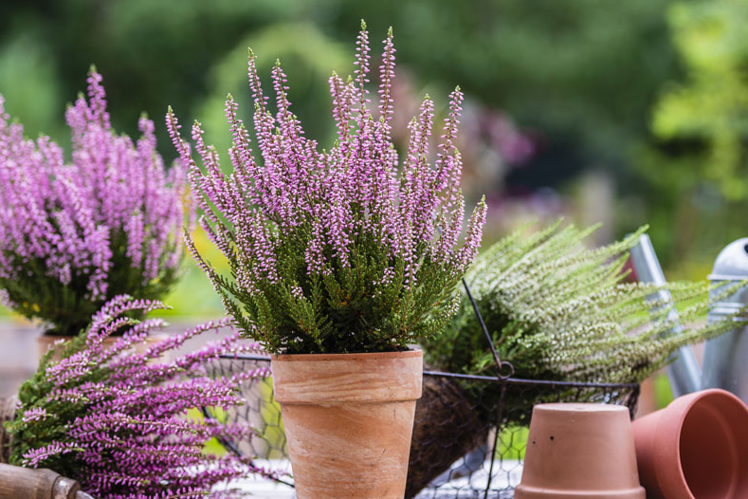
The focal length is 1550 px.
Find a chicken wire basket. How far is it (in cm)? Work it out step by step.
Location: (444, 425)
Endpoints: (204, 413), (633, 413)
Apparent size = 633 - 204 = 429 px
Actual size: about 34.8 cm
Depth = focal length * actual size / apparent size = 1550 * 34.8 / 429 = 125.7 cm
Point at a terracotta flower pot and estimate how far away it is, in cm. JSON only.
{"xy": [348, 436], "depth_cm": 107.7}
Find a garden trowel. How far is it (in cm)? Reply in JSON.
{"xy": [67, 492], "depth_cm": 113.8}
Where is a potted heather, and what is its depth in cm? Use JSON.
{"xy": [339, 279], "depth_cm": 106.9}
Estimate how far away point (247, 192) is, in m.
1.084
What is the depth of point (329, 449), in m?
1.081
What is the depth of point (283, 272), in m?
1.063
